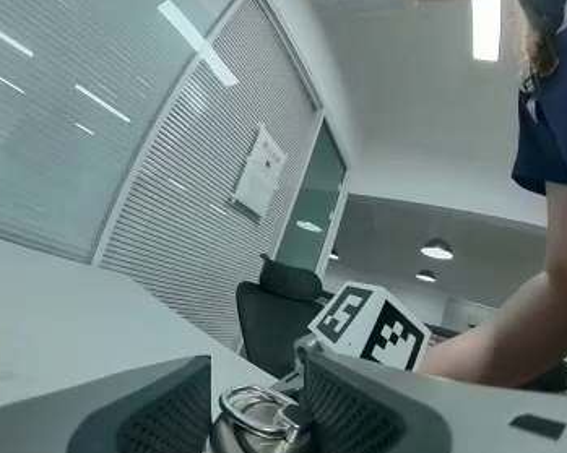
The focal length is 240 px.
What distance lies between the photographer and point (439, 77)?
231.1cm

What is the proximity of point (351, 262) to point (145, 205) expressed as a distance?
3885 mm

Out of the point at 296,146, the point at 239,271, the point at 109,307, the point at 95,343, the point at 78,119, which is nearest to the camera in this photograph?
the point at 95,343

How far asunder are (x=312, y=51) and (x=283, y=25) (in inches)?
17.51

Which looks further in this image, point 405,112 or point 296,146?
point 405,112

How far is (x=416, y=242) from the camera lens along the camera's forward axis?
3853 millimetres

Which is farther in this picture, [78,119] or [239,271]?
[239,271]

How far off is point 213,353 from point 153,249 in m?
0.620

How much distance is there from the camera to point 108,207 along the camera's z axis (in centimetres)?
72.1

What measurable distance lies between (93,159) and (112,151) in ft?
0.245

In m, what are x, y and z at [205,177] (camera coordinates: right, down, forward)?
(-0.350, -0.225, 1.067)

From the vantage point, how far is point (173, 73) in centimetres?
83.1

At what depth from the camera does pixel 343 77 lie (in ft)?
7.045

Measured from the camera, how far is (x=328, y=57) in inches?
73.83

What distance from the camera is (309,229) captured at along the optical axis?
2.115 meters

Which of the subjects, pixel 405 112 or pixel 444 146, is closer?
pixel 444 146

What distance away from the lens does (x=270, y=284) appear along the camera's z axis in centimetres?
88.3

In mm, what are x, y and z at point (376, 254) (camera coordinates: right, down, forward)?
(1584, 460, 4084)

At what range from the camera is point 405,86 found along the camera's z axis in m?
2.649

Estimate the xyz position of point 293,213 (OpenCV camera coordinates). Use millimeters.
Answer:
(73, -97, 1817)

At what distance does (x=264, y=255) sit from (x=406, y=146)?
8.271 ft

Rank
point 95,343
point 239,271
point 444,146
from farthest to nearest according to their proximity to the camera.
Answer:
point 444,146
point 239,271
point 95,343

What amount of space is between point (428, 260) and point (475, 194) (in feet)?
5.851
